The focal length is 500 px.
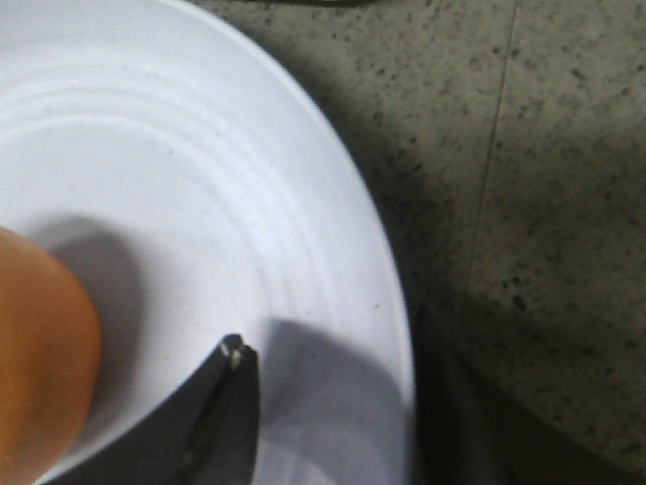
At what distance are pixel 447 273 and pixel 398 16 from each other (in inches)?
3.01

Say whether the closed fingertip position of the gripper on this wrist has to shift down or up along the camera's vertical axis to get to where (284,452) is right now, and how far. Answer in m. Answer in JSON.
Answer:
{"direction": "down", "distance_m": 0.024}

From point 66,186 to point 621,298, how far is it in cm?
16.1

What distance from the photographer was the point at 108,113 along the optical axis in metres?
0.16

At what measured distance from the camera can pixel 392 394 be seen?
103 mm

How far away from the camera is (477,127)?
136mm

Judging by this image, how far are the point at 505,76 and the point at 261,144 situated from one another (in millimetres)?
69

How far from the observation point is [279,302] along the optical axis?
0.14m

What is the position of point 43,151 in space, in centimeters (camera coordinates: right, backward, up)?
(-8.9, -16.2, 2.6)

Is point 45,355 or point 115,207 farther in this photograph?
point 115,207

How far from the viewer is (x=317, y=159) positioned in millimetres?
117

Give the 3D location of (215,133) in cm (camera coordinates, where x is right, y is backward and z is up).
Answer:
(-3.0, -14.3, 2.8)

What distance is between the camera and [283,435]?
0.423 feet

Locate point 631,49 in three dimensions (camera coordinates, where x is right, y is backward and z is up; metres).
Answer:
(0.081, -0.130, 0.047)

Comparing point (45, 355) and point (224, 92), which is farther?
point (224, 92)

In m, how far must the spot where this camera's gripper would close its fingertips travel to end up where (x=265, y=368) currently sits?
0.03

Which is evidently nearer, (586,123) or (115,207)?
(586,123)

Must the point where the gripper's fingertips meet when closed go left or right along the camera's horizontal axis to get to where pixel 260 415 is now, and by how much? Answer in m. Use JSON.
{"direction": "left", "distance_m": 0.019}

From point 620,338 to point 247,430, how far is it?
8.9 centimetres

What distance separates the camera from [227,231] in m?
0.14

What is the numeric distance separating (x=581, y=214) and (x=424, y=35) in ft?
0.21

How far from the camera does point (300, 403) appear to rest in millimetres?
127

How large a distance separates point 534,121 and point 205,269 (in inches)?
3.90

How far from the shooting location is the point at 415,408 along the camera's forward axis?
0.10m

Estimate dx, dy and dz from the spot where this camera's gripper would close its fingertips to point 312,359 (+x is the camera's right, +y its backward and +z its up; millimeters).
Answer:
(-5, -10, -1)
